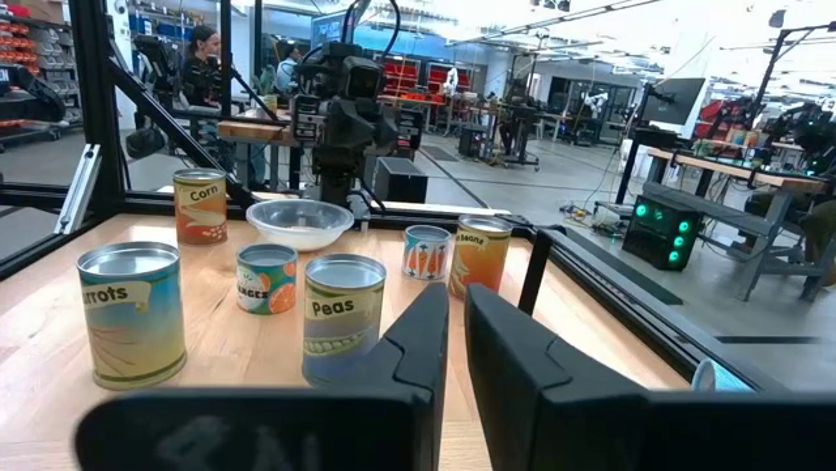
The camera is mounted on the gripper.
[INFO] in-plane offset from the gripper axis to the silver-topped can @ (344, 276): 6.9 cm to the left / 9.7 cm down
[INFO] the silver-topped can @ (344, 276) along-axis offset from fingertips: 21.1 cm
